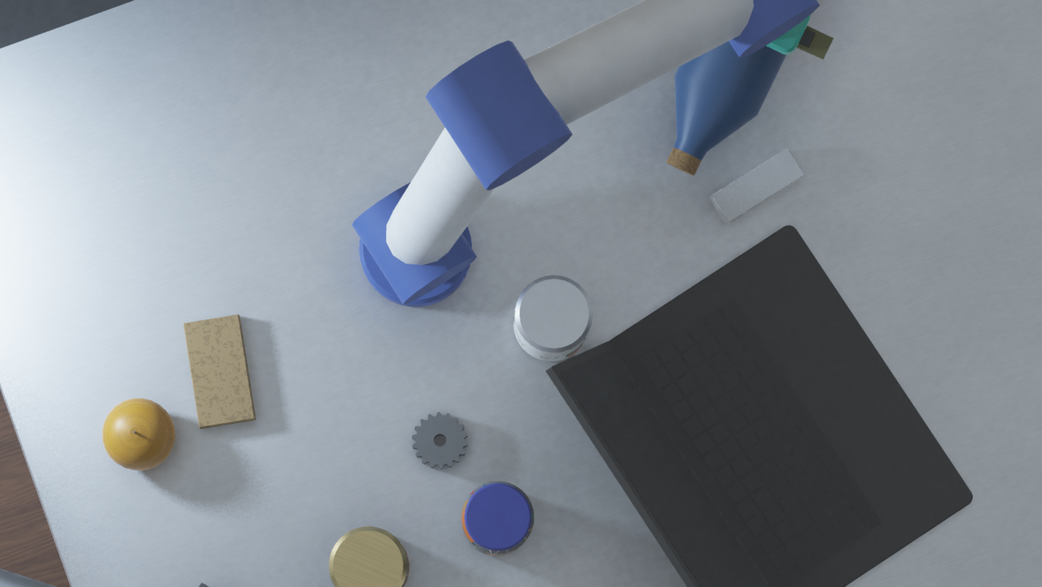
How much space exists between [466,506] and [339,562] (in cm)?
13.5

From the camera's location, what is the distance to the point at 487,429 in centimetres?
299.6

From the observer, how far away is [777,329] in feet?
9.838

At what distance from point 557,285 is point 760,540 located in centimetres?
32.6

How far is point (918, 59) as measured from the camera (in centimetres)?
304.1

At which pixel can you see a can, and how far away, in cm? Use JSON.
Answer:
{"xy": [552, 318], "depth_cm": 289.8}

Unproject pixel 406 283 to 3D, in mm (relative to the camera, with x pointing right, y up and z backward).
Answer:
(-109, 9, -2889)

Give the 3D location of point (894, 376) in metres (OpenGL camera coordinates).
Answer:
(0.366, -0.081, -2.998)

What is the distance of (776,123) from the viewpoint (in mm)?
3032

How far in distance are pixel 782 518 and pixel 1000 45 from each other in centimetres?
52.0

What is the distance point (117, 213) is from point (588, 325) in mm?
487

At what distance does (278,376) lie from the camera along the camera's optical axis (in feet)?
9.836

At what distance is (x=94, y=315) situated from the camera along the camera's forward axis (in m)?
3.001

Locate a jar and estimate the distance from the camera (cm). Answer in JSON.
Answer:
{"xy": [497, 518], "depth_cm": 283.9}

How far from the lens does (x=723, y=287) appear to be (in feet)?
9.850

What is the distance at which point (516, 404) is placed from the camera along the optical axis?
2999 millimetres
